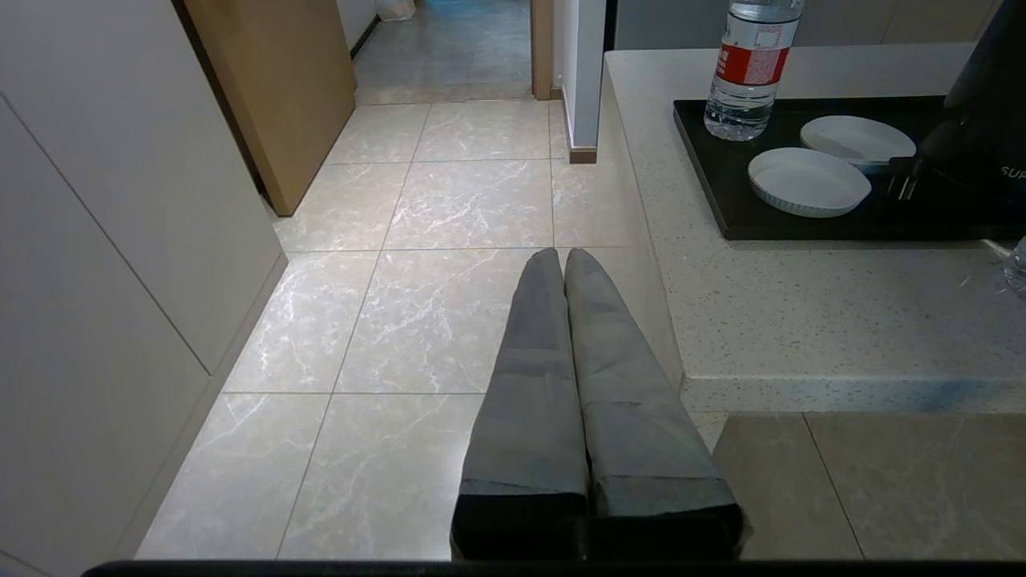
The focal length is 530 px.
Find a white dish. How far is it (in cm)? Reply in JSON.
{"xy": [810, 185], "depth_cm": 48.1}
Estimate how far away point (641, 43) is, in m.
1.792
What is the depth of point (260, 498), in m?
1.181
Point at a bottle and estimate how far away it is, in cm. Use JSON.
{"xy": [757, 26], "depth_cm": 48.2}
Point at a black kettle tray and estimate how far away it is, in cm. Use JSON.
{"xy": [949, 213], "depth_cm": 45.6}
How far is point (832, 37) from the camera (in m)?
1.837
